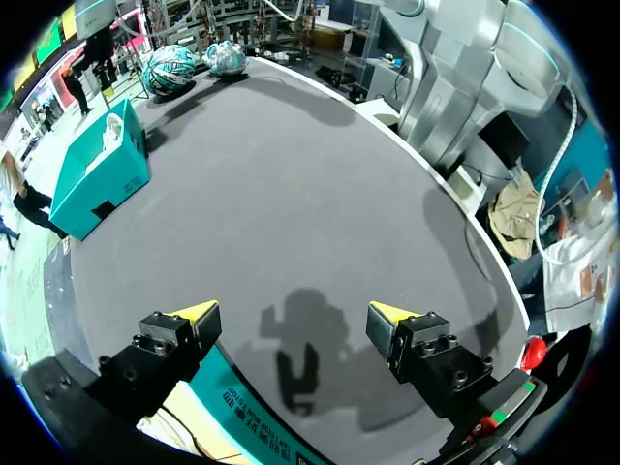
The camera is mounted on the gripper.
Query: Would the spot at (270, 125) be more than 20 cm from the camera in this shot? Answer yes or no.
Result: Yes.
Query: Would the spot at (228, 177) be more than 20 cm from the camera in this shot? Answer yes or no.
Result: Yes.
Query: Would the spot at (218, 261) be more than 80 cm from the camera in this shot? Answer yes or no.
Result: No.
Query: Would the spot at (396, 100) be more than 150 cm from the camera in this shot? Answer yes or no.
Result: No.
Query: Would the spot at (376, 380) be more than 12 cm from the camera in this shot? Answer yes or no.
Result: Yes.
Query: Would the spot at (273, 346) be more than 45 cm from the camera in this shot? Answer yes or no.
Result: No.
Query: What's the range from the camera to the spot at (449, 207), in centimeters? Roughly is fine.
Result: 42
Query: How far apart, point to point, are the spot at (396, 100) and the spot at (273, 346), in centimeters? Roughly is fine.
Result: 137
